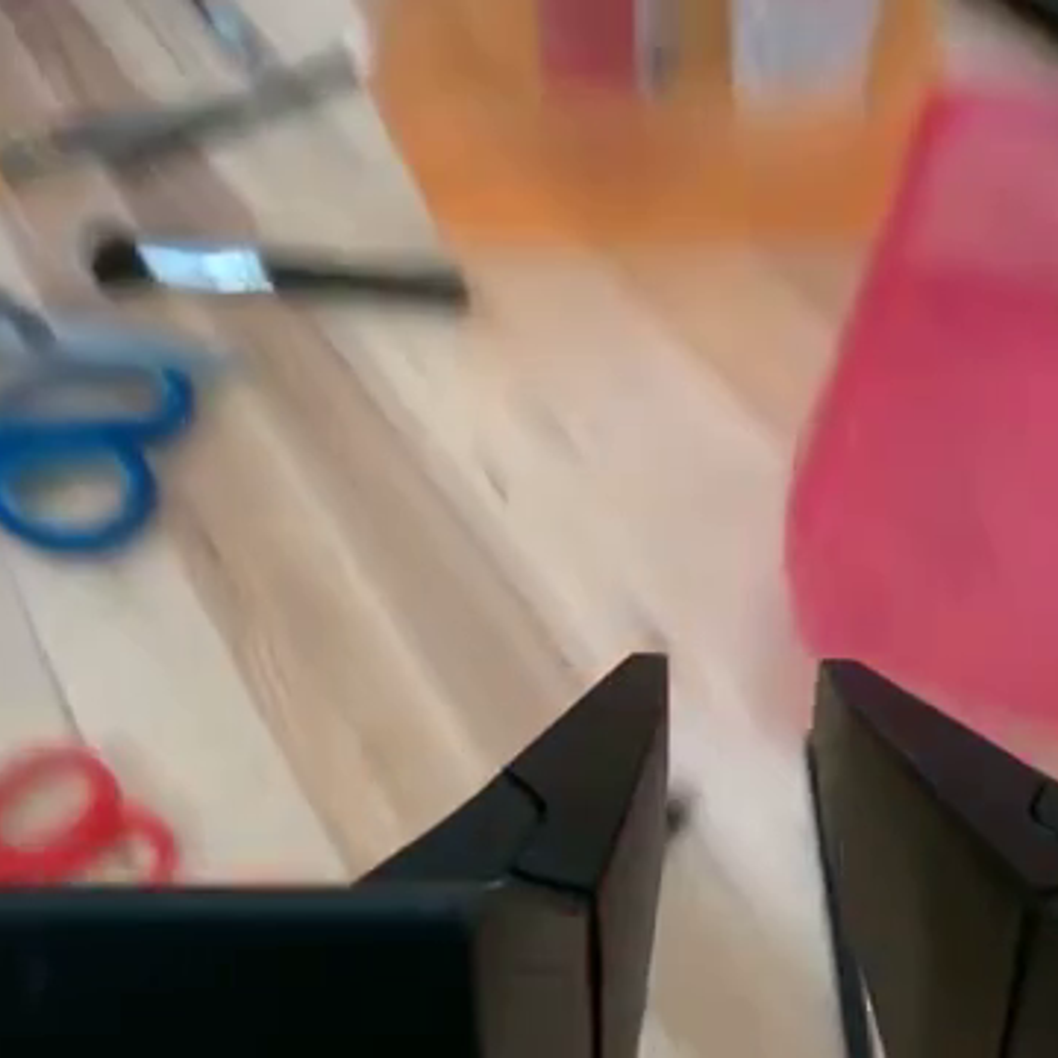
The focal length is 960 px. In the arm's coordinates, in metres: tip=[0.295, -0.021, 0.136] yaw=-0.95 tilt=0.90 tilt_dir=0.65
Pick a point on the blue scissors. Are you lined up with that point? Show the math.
Blue scissors: at (72, 421)
Where the gripper would land if lowered vertically: (723, 922)
Error right in the image ≈ -0.206 m
Error up in the image ≈ 0.149 m
Image right, in the arm's axes = (cos(yaw), sin(yaw)) = (cos(-0.95), sin(-0.95)) = (0.582, -0.813)
Image up, in the arm's axes = (-sin(yaw), cos(yaw)) = (0.813, 0.582)
Move = error right × image right + error up × image up = -0.206 × (0.582, -0.813) + 0.149 × (0.813, 0.582) = (0.001, 0.254) m
Goal = tip + move = (0.295, -0.021) + (0.001, 0.254) = (0.296, 0.233) m
Length of the move = √(0.001² + 0.254²) = 0.254 m
Lined up (within 0.02 m)? 0.254 ≥ 0.02, so no
